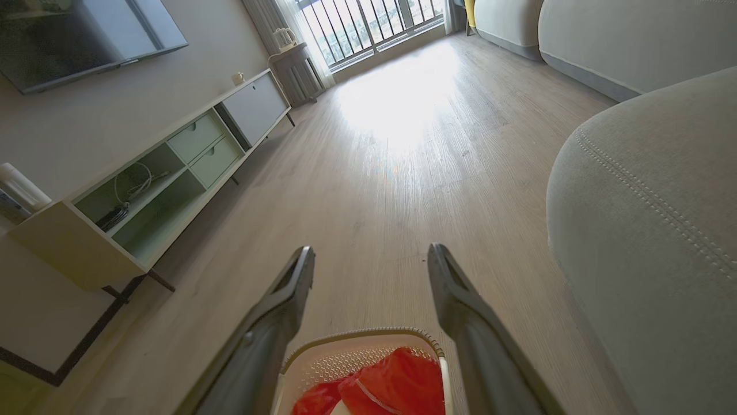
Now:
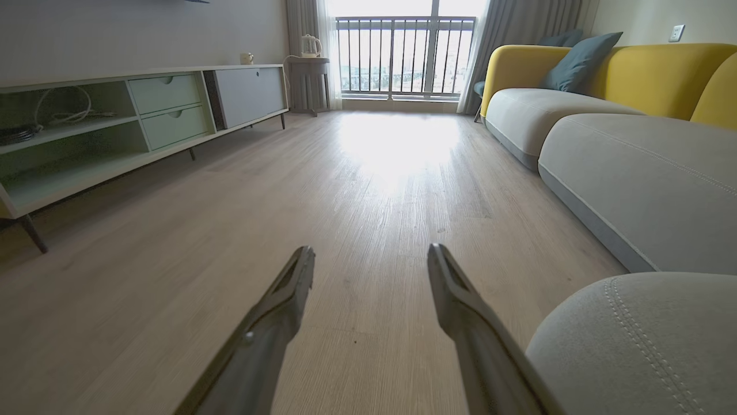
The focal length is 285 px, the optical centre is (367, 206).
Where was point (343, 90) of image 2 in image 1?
[329, 64]
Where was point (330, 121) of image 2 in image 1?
[330, 100]
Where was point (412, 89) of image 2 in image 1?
[393, 30]
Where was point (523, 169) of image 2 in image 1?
[528, 63]
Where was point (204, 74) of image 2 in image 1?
[215, 108]
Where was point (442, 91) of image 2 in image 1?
[423, 18]
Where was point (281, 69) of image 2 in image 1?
[270, 73]
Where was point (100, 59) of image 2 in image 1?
[133, 134]
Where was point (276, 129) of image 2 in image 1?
[289, 129]
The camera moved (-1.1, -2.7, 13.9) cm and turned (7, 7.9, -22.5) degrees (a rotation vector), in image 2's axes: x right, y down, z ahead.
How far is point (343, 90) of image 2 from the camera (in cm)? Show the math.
Match in image 1: (329, 64)
Lens distortion: small
With the camera's turn undone = (329, 64) rotated by (-7, -7.9, 22.5) degrees = (341, 92)
Shift in x = 341 − 343 = -2 px, too small to triangulate
Estimated depth ≈ 351.0 cm
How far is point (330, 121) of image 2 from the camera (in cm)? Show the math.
Match in image 1: (330, 100)
Lens distortion: small
With the camera's turn undone = (330, 100) rotated by (-7, -7.9, 22.5) degrees = (329, 122)
Shift in x = 329 − 330 = -1 px, too small to triangulate
Estimated depth ≈ 273.5 cm
